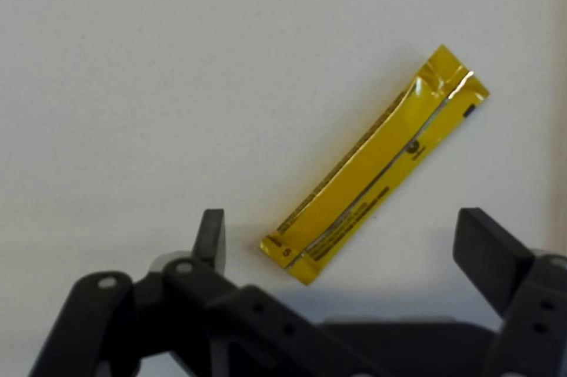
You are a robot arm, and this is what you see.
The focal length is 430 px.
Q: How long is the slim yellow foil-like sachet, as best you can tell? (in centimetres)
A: 10.8 centimeters, roughly.
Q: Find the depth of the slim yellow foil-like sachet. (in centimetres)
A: It's roughly 17.0 centimeters from the lens.
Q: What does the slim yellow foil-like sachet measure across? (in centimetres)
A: Around 2.4 centimeters, I'd say.
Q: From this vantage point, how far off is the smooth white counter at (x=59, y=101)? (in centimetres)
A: 16.2 centimeters or so.
